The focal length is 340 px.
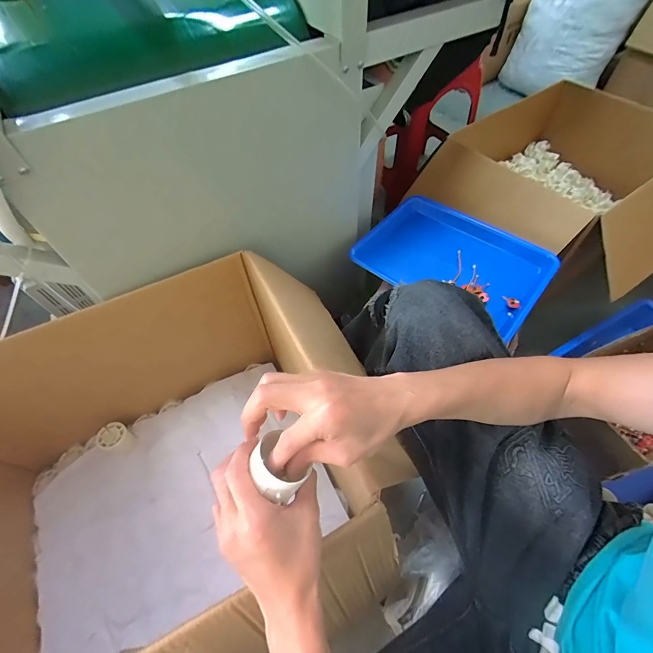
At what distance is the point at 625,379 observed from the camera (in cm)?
32.7

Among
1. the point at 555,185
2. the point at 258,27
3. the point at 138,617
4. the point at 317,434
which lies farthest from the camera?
the point at 555,185

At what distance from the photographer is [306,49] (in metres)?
0.43

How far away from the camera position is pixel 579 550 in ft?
1.19

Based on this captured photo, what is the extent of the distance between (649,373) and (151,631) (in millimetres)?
751

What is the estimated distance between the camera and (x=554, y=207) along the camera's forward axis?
2.773ft

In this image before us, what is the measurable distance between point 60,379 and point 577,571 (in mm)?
873

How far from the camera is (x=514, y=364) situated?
0.37 meters

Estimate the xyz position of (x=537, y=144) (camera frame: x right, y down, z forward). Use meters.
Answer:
(0.694, -0.596, 1.114)

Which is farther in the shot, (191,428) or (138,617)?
(191,428)

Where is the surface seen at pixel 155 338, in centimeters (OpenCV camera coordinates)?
(-40.0, 2.8, 79.6)

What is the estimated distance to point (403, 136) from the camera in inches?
42.21

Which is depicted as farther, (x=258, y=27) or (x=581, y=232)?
(x=581, y=232)

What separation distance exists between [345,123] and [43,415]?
2.571ft

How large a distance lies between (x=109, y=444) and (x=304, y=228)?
1.908 ft

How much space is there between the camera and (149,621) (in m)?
0.54

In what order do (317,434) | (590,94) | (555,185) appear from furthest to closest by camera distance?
(555,185) > (590,94) > (317,434)

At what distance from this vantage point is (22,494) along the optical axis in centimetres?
64.4

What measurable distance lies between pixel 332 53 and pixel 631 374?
51.4 cm

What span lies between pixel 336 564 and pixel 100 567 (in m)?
0.51

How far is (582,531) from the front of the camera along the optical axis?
1.199 feet

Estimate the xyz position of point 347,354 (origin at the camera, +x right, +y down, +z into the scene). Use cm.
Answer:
(3.5, 4.9, 58.3)

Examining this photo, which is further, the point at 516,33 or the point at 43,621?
the point at 516,33
